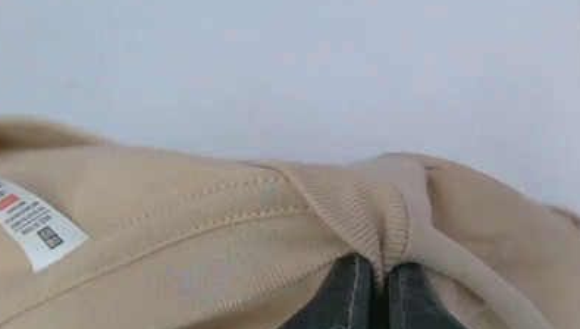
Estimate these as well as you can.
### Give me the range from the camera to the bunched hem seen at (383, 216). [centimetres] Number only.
13.2

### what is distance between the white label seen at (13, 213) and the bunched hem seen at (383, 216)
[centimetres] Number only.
11.3

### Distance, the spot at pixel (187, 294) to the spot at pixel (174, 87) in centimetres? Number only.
40.9

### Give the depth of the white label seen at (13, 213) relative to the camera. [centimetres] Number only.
19.2

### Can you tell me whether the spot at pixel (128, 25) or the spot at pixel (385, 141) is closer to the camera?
spot at pixel (385, 141)

